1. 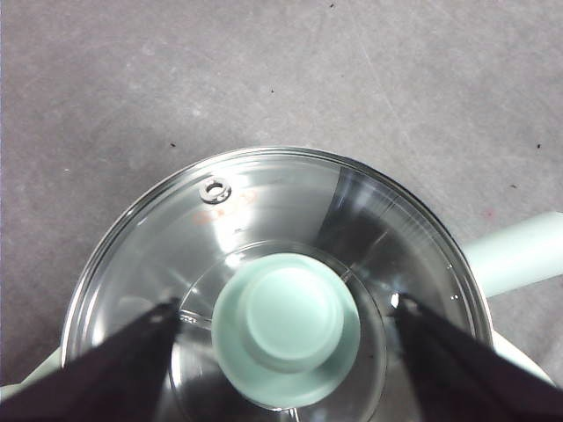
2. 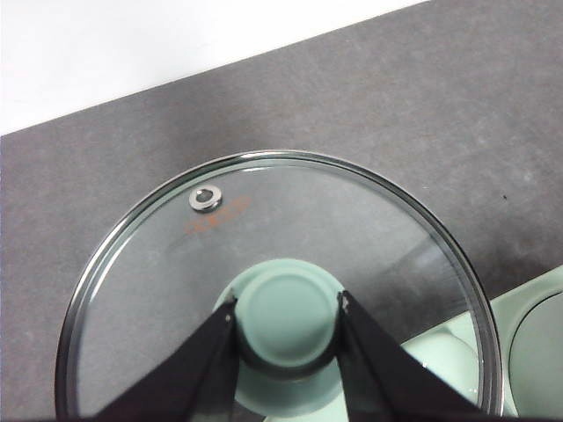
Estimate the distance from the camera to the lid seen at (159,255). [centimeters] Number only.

16.8

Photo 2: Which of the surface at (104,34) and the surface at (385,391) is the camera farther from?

surface at (104,34)

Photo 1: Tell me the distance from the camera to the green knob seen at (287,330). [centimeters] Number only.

11.2

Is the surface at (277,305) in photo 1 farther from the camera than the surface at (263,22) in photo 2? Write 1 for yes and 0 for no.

0

